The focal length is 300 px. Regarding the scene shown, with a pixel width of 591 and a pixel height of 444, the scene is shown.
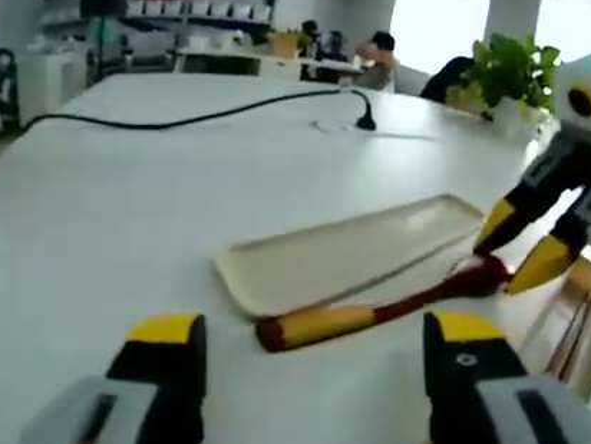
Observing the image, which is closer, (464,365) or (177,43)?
(464,365)

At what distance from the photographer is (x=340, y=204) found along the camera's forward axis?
0.244 metres

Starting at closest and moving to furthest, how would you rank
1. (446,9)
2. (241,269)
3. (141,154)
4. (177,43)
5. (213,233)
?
(241,269) → (213,233) → (141,154) → (446,9) → (177,43)

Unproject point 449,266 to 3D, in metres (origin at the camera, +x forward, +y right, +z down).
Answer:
(0.186, 0.105, 0.033)

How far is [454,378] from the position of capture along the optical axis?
0.072 metres

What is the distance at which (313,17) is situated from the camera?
4.142m

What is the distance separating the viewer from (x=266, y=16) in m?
3.955

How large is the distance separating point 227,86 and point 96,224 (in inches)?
24.31

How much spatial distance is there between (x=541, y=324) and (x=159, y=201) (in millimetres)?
278

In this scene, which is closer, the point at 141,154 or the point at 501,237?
the point at 501,237

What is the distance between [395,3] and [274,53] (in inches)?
85.78

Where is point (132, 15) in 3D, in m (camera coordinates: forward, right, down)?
(3.305, -2.628, -3.055)

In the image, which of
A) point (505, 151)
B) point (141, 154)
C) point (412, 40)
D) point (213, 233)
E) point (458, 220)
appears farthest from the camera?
point (412, 40)

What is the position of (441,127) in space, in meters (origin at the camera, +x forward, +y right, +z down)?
(0.644, 0.356, -0.226)

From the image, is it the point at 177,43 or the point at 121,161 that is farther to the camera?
the point at 177,43

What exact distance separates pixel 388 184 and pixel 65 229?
0.288 metres

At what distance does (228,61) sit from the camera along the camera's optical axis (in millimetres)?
2999

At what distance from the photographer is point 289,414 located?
0.098 metres

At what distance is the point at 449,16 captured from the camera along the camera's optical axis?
2.424 m

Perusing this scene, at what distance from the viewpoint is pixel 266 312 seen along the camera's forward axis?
0.457ft

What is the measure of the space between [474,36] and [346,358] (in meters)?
3.353

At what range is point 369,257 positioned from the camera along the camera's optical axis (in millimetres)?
187

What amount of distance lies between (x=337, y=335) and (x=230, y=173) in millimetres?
182
